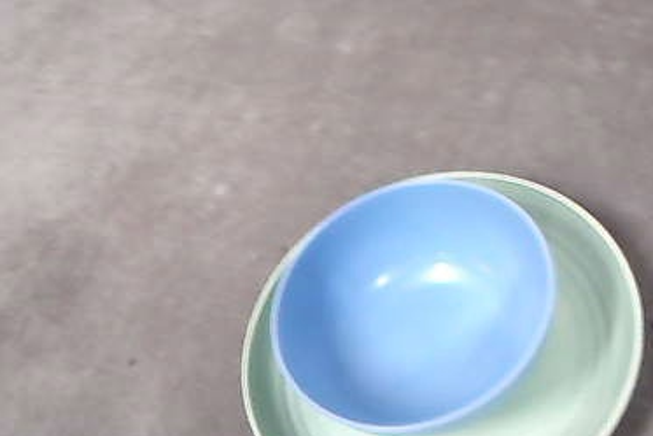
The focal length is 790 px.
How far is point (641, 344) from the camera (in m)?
0.35
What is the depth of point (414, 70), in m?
0.52
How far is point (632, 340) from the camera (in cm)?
35.2
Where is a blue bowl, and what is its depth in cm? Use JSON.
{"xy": [415, 298], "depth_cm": 43.6}
